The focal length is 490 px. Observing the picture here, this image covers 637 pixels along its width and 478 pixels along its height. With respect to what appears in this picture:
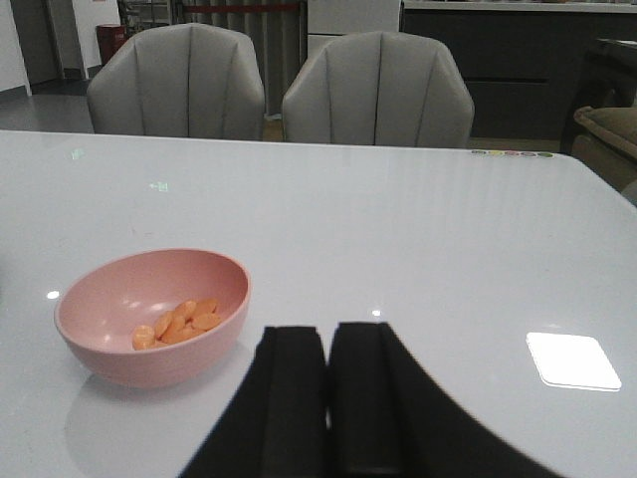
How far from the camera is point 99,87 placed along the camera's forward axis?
4.278ft

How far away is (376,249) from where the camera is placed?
0.543m

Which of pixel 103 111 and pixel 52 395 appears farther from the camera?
pixel 103 111

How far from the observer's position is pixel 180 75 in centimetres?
138.8

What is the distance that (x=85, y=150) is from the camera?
0.850m

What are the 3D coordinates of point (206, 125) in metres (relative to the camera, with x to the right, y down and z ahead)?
(-0.311, -0.288, 1.398)

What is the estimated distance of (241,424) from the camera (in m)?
0.084

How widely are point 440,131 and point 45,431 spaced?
1101 mm

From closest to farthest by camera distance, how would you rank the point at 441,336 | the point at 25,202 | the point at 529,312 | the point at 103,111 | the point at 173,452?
the point at 173,452, the point at 441,336, the point at 529,312, the point at 25,202, the point at 103,111

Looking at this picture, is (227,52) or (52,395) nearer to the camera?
(52,395)

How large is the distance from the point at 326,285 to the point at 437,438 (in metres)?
0.400

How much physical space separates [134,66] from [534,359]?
1301 millimetres

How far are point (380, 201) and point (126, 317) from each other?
379mm

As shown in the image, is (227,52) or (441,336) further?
(227,52)

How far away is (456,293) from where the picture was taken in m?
0.467

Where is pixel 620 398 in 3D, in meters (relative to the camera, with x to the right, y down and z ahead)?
(0.215, 0.121, 0.348)

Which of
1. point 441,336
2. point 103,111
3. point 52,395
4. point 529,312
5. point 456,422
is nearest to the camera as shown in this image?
point 456,422

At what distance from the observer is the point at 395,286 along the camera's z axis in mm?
476

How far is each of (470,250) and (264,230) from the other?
0.237 meters

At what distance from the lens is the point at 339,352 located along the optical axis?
10.9 centimetres

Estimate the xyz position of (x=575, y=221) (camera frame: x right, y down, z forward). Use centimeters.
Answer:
(32.5, -0.7, 61.8)

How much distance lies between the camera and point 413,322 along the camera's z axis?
42.4cm

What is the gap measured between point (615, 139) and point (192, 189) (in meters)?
1.239
